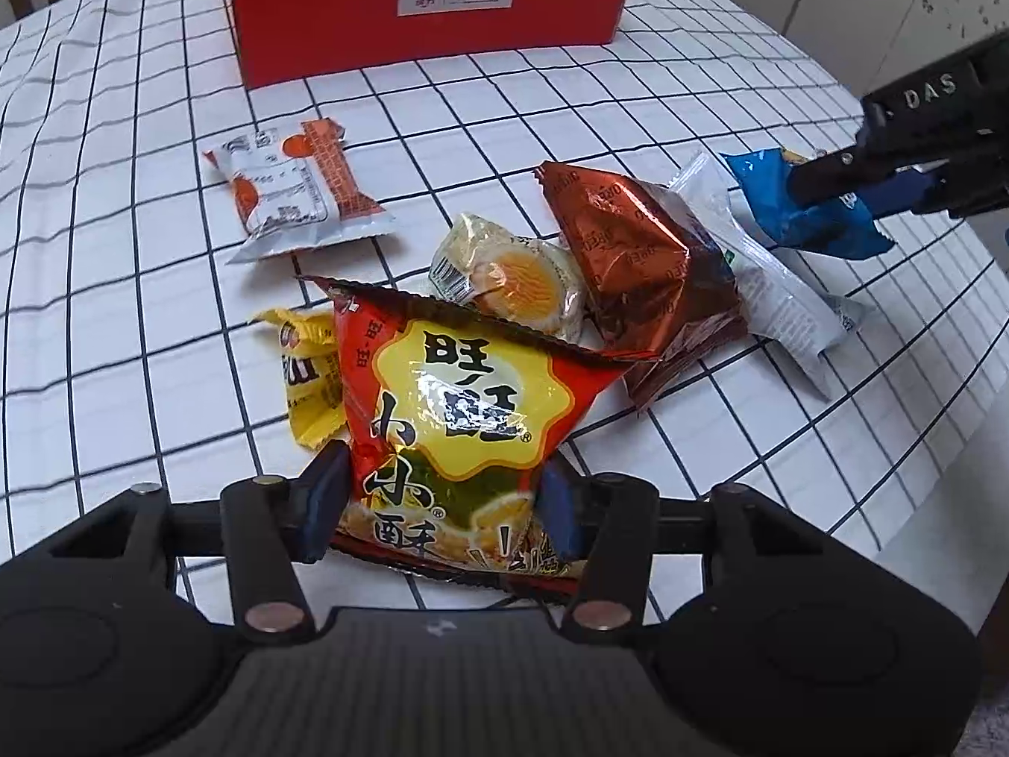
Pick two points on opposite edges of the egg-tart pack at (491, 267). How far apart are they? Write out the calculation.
True span ≈ 6.2 cm
Edge pixels: (437, 249), (585, 299)
Span in pixels = √((585 − 437)² + (299 − 249)²) = 156 px
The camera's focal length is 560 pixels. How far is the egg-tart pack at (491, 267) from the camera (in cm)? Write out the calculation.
Depth = focal length × true span / span in pixels = 560 × 6.2 / 156 = 22.3 cm
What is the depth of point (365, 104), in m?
0.31
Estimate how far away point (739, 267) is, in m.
0.21
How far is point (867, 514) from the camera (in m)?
0.19
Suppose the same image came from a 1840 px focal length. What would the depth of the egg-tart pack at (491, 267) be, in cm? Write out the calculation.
Depth = focal length × true span / span in pixels = 1840 × 6.2 / 156 = 73.1 cm
